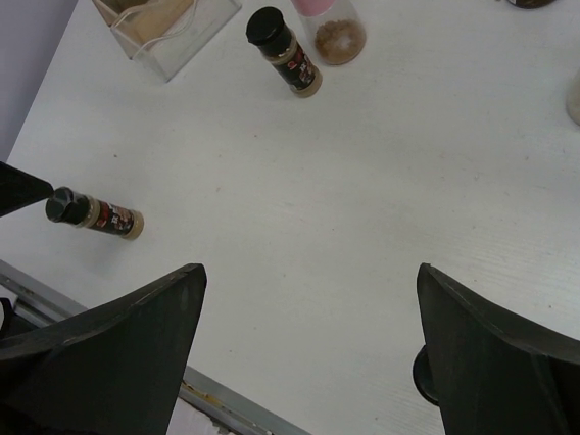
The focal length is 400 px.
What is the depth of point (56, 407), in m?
0.069
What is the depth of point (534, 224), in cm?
35.4
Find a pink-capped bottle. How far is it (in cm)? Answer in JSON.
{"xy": [334, 29], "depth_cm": 42.3}
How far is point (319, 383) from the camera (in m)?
0.392
